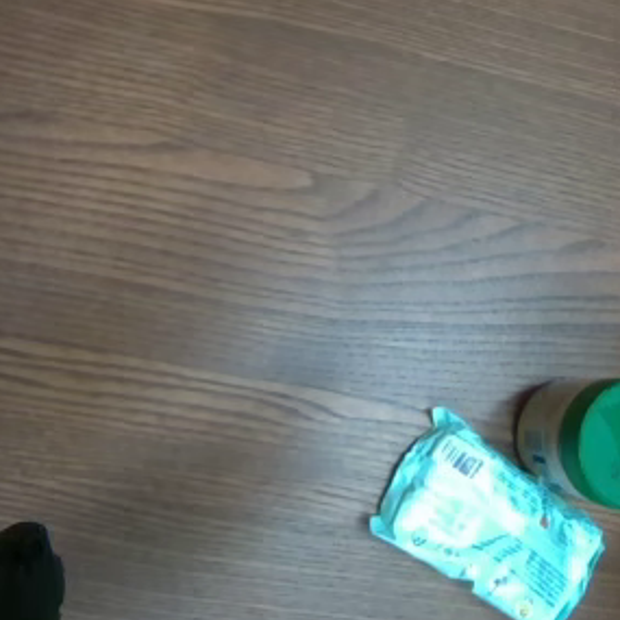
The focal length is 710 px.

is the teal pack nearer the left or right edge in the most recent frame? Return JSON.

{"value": "right"}

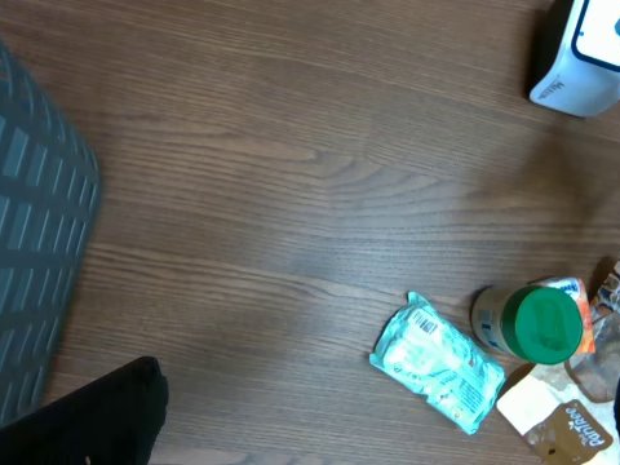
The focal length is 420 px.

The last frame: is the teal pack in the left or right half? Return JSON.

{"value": "right"}

